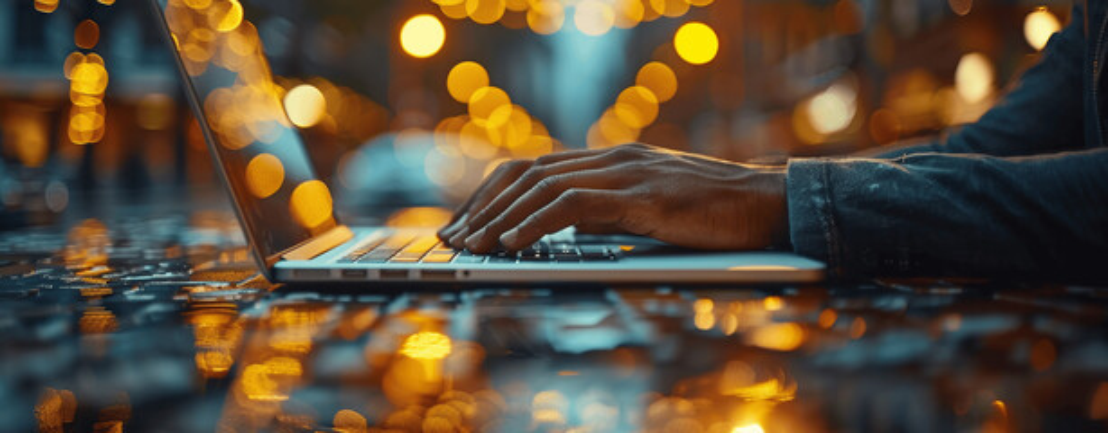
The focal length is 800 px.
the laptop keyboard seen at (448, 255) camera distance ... 31.4 cm.
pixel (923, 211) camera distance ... 28.9 cm.
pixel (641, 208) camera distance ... 33.2 cm.
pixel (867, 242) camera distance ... 28.9 cm.
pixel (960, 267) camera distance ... 28.1 cm.
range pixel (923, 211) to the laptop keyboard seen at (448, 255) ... 17.7 cm.
